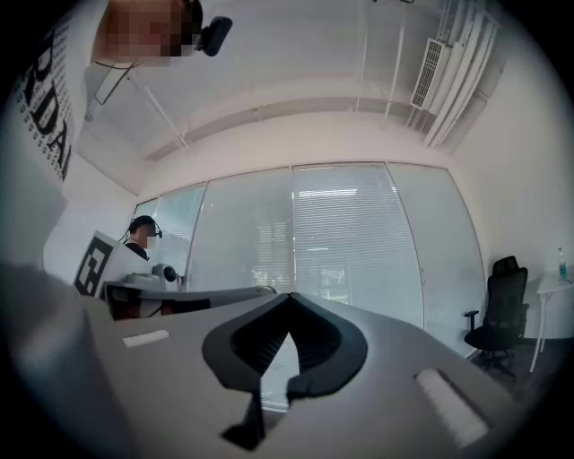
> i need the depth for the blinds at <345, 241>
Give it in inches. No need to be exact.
41 in.
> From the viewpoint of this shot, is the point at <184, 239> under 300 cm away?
Yes.
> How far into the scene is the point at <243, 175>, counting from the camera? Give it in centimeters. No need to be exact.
143 cm.
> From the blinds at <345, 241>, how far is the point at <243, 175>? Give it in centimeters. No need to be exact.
126 cm.
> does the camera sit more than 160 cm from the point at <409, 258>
No.
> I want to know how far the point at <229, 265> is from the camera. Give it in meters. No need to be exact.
1.11 m.
